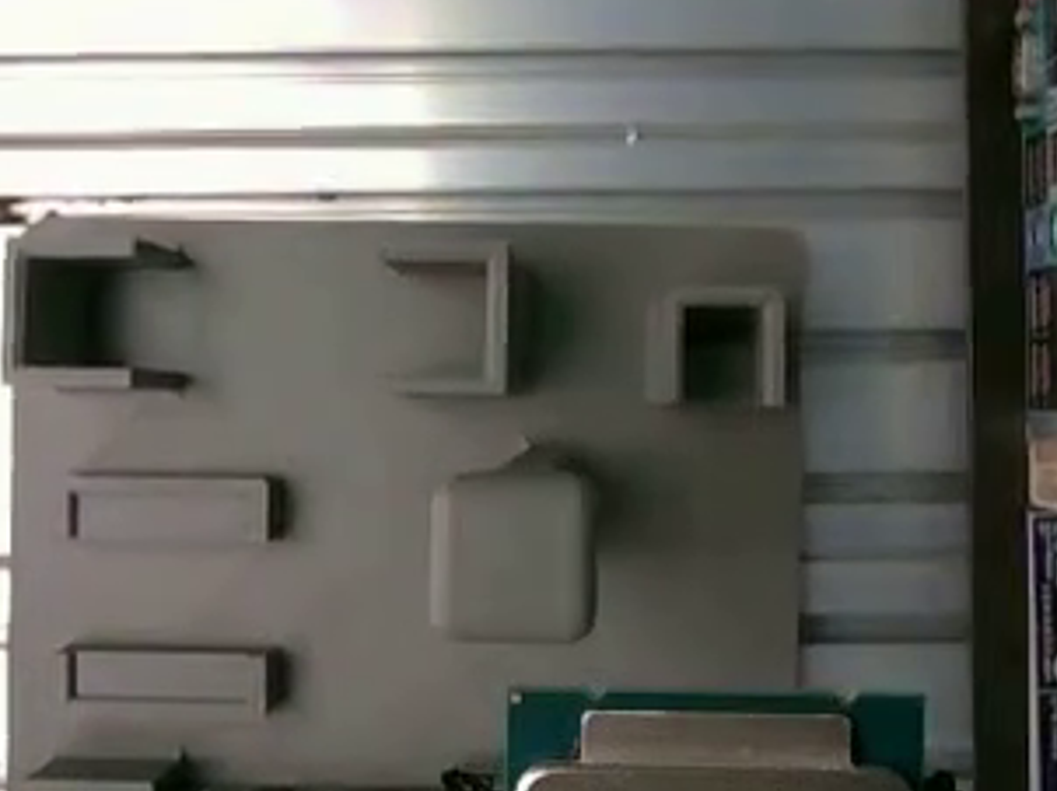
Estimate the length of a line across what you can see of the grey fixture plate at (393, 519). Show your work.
Actual size ≈ 21.9 cm
Edge pixels: (12, 593), (803, 593)
Size in pixels = 803 - 12 = 791 px
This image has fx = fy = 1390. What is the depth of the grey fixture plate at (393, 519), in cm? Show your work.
Depth = focal length × actual size / size in pixels = 1390 × 21.9 / 791 = 38.5 cm
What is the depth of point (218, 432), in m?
0.383
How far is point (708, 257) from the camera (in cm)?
38.5
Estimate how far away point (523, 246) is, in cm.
38.6
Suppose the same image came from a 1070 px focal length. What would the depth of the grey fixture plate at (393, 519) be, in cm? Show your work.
Depth = focal length × actual size / size in pixels = 1070 × 21.9 / 791 = 29.6 cm
